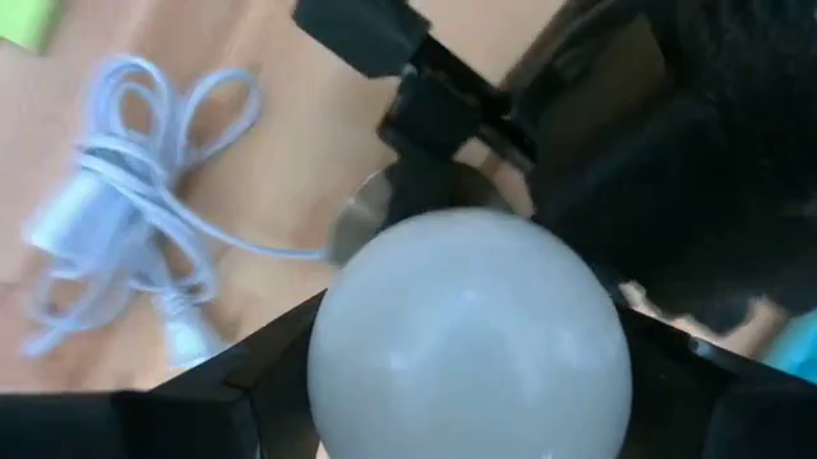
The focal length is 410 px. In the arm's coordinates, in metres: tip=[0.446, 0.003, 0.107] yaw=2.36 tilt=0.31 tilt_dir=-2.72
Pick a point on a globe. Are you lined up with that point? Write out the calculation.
Globe: at (471, 334)
Where the gripper would land: (451, 302)
Error right in the picture ≈ -0.006 m, after correcting for the viewing angle (in raw pixels, the point is right of the landing spot)
Error up in the picture ≈ 0.006 m, after correcting for the viewing angle (in raw pixels, the point is below the landing spot)
Picture right, in the arm's axes = (cos(yaw), sin(yaw)) = (cos(2.36), sin(2.36)) = (-0.710, 0.704)
Picture up, in the arm's axes = (-sin(yaw), cos(yaw)) = (-0.704, -0.710)
Move = error right × picture right + error up × picture up = -0.006 × (-0.710, 0.704) + 0.006 × (-0.704, -0.710) = (0.000, -0.008) m
Goal = tip + move = (0.446, 0.003) + (0.000, -0.008) = (0.446, -0.005) m
Distance to move = √(0.000² + (-0.008)²) = 0.008 m
Lined up (within 0.02 m)? 0.008 < 0.02, so yes
